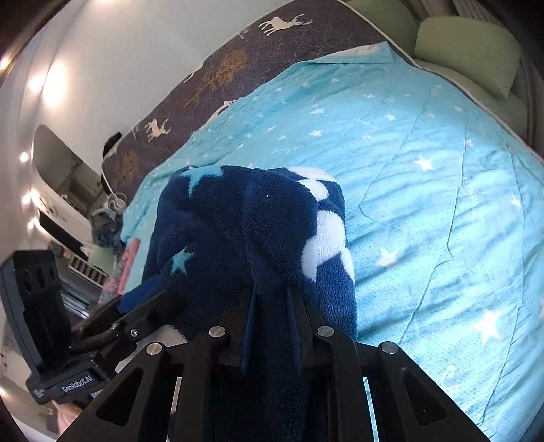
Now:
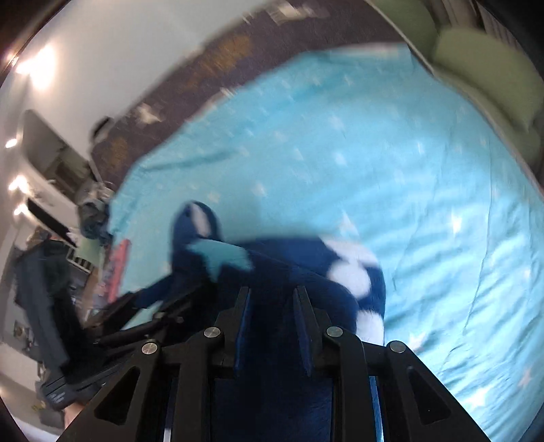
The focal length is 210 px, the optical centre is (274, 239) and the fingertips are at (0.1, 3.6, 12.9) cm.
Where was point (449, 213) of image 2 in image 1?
[417, 156]
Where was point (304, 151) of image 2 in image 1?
[287, 132]
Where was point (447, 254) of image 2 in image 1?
[415, 185]
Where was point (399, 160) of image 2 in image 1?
[370, 126]
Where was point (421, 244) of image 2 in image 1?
[387, 179]
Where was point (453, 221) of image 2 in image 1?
[421, 162]
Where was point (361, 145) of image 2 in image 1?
[336, 121]
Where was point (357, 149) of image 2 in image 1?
[332, 124]
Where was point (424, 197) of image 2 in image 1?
[391, 148]
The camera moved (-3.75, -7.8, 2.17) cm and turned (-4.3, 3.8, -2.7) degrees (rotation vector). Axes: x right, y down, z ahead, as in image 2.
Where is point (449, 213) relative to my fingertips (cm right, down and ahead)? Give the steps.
Same point in image 1: (417, 156)
Lens distortion: too large to triangulate
Depth by eye ≈ 17.8 cm
Right of the camera ≈ 20.1 cm
Down from the camera ≈ -3.1 cm
Offset = (right, down, depth) - fingertips = (20.1, -3.1, 17.8) - (0.1, 3.6, 12.9) = (20.0, -6.7, 4.9) cm
Between the fingers? no
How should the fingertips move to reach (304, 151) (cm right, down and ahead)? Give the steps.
Same point in image 1: (287, 132)
Lens distortion: too large to triangulate
Depth by eye ≈ 31.5 cm
Right of the camera ≈ 4.8 cm
Down from the camera ≈ -14.3 cm
Offset = (right, down, depth) - fingertips = (4.8, -14.3, 31.5) - (0.1, 3.6, 12.9) = (4.7, -17.9, 18.6) cm
Between the fingers? no
